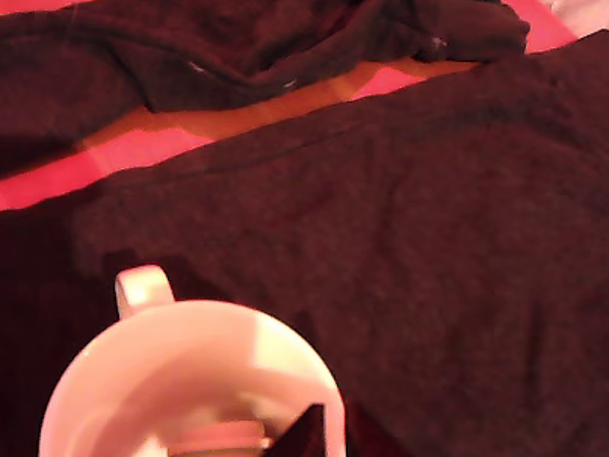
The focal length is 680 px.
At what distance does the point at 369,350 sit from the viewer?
0.286 meters

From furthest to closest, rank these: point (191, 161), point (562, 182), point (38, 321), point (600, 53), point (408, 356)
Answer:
1. point (600, 53)
2. point (562, 182)
3. point (191, 161)
4. point (408, 356)
5. point (38, 321)

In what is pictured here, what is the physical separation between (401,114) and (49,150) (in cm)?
17.4

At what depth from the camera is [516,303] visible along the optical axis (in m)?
0.313

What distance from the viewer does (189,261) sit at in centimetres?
29.3

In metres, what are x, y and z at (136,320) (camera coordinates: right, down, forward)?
(-0.047, 0.026, 0.192)

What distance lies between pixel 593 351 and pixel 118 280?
213 millimetres

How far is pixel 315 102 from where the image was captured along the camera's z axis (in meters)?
0.365

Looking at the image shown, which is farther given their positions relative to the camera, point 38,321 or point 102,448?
point 38,321

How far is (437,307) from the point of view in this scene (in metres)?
0.304

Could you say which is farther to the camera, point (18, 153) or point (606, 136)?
point (606, 136)

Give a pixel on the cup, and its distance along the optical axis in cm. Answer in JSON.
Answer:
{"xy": [88, 412], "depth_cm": 19.0}

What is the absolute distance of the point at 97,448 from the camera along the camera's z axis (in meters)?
0.203

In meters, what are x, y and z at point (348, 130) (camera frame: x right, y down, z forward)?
(0.022, -0.049, 0.348)

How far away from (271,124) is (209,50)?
4.5cm

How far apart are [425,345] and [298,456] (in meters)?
0.198

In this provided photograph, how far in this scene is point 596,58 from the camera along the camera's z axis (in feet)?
1.357

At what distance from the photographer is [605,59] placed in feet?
1.359

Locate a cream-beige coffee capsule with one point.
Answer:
(216, 451)
